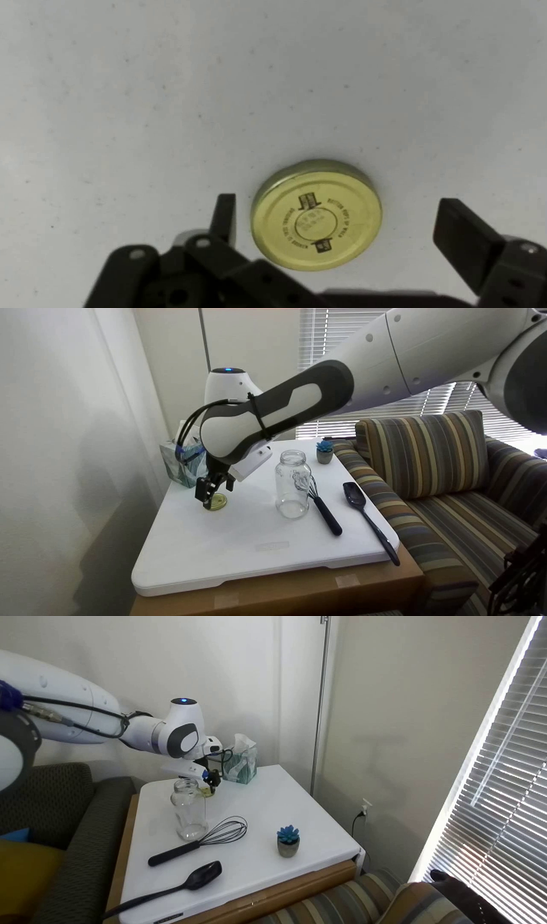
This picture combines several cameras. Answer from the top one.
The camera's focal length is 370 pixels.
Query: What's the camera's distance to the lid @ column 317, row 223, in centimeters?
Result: 18.5cm
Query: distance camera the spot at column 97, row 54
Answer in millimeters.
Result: 145mm
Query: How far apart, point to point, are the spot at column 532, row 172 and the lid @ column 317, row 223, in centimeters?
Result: 11.3cm
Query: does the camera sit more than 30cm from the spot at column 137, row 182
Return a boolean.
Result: false
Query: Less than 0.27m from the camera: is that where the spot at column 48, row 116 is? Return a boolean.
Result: true
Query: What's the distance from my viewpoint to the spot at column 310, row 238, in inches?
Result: 7.5in
